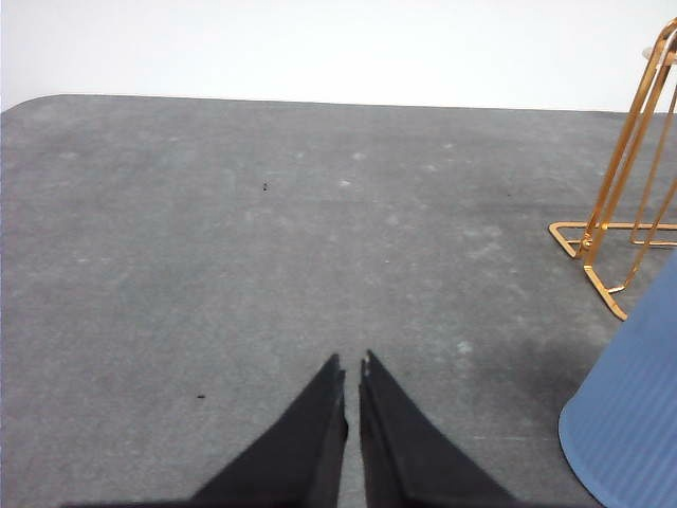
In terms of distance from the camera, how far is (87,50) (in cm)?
64.3

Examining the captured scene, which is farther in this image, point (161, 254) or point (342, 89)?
point (342, 89)

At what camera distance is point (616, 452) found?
0.663ft

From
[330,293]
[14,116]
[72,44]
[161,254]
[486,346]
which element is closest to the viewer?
[486,346]

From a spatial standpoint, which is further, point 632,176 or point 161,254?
point 632,176

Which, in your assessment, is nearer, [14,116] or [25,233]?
[25,233]

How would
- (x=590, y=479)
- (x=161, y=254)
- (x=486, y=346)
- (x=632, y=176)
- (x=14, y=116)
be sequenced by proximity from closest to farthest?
(x=590, y=479)
(x=486, y=346)
(x=161, y=254)
(x=632, y=176)
(x=14, y=116)

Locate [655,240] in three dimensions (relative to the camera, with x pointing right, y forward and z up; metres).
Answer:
(0.247, 0.394, 0.010)

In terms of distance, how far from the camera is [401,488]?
7.0cm

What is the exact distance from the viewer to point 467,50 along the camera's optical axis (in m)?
0.66

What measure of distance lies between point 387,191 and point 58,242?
0.907 ft

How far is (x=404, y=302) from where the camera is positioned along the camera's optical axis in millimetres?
320

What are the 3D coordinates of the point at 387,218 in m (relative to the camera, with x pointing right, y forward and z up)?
(0.031, 0.414, 0.030)

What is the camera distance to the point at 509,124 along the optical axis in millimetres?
645

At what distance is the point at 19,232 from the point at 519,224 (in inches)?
15.81

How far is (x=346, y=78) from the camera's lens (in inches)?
26.53

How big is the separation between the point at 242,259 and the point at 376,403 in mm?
271

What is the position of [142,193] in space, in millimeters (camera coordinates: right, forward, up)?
(-188, 432, 54)

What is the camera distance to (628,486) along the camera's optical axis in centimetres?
19.9

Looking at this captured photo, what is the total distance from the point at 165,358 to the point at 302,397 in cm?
19.5

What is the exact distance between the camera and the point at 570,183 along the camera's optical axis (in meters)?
0.49

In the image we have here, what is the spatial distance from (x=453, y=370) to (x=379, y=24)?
519 mm

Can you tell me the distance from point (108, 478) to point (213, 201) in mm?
261
